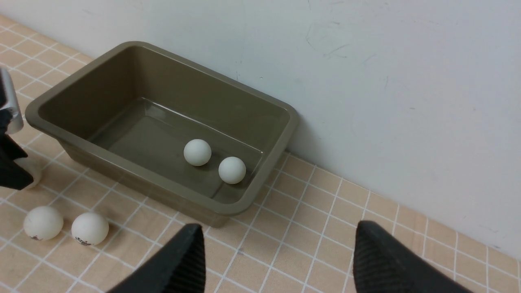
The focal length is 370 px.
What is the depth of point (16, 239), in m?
0.437
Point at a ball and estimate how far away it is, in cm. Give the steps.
Position in the image: (44, 219)
Endpoints: (43, 206), (43, 239)
Size in the image = 239 - 206 = 33 px
Physical size ≈ 3.9 cm
Distance = focal length * physical size / size in the image = 370 * 3.9 / 33 = 43.7 cm
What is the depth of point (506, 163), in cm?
48.5
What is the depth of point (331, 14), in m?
0.462
